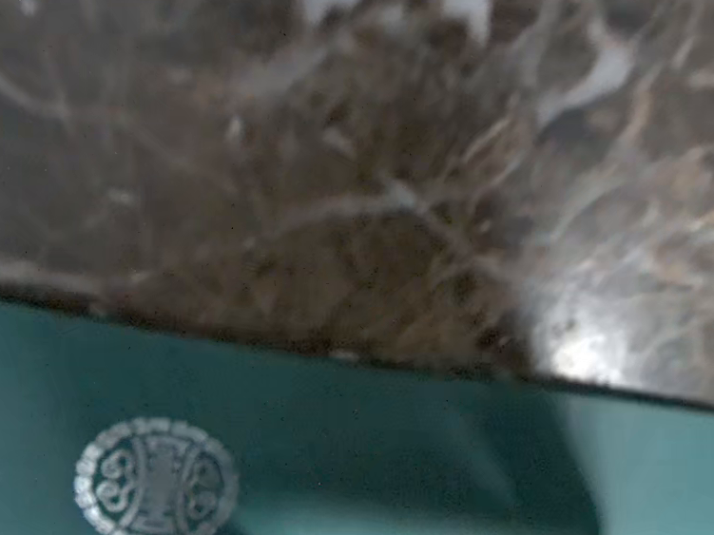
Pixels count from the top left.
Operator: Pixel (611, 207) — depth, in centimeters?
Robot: approximately 7.6 cm
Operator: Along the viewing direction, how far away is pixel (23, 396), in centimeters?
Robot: approximately 8.4 cm
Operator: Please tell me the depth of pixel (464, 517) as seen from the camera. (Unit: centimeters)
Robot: approximately 9.4 cm
